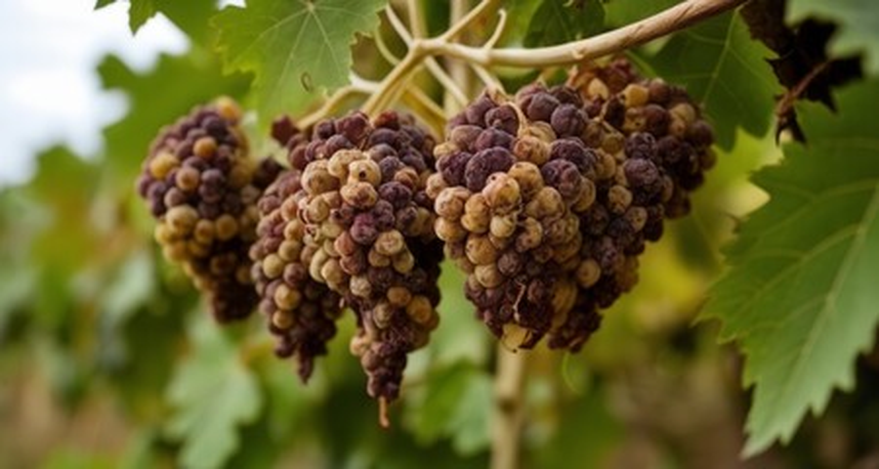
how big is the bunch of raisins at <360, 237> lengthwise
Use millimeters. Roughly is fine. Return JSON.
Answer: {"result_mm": 132}
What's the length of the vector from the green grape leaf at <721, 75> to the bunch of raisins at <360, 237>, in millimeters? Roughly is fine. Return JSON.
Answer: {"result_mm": 275}
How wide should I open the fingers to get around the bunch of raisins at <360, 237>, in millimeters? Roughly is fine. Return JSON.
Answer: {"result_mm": 85}
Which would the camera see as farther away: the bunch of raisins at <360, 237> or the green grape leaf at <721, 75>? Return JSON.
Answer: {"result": "green grape leaf"}
